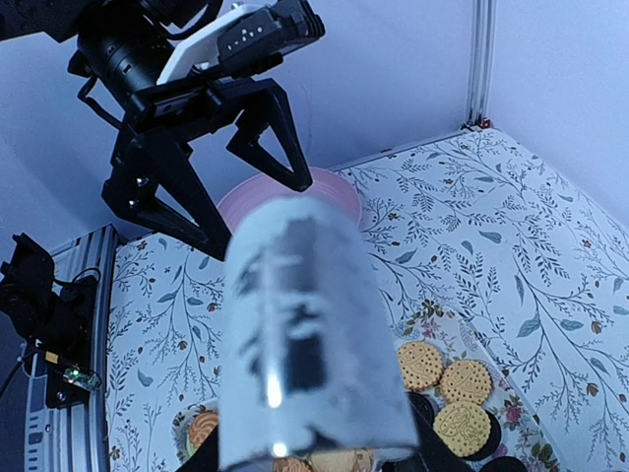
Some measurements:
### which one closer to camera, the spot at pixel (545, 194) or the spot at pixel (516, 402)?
The spot at pixel (516, 402)

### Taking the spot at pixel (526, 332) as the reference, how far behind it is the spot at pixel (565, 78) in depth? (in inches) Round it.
Roughly 3 in

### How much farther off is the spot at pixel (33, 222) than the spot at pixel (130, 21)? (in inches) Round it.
Roughly 11 in

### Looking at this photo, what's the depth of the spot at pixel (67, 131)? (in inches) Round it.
Roughly 15 in

